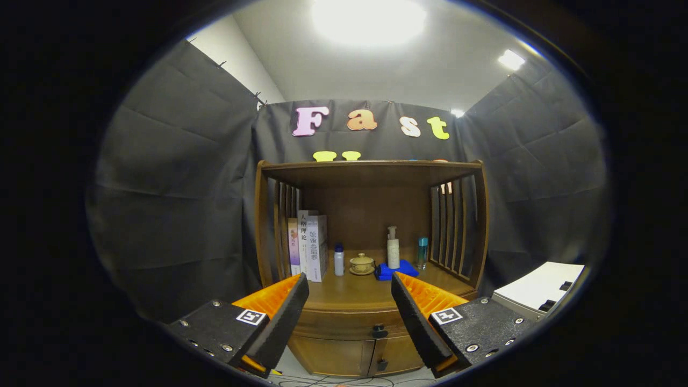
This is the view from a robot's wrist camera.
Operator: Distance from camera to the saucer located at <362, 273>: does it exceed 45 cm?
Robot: Yes
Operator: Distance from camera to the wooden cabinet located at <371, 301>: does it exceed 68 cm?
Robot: No
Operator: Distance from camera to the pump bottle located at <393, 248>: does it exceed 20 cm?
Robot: Yes
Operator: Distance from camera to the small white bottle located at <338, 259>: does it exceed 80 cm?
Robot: No
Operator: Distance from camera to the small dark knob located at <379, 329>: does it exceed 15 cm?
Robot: Yes
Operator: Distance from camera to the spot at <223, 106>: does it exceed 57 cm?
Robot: Yes
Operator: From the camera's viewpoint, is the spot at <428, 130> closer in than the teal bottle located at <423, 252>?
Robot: No
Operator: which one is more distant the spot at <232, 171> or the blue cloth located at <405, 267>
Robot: The spot at <232, 171>, by depth.
